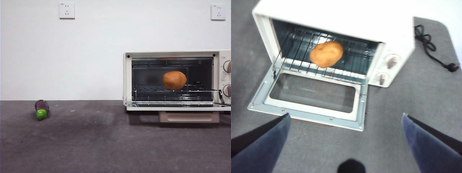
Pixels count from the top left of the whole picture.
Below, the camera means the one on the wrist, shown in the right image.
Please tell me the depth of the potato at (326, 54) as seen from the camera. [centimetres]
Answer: 40.5
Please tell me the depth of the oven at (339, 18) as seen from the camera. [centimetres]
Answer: 36.7
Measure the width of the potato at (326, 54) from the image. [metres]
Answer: 0.062
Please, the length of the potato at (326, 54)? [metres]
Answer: 0.090
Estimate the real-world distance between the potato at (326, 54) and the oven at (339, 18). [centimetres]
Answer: 8.9
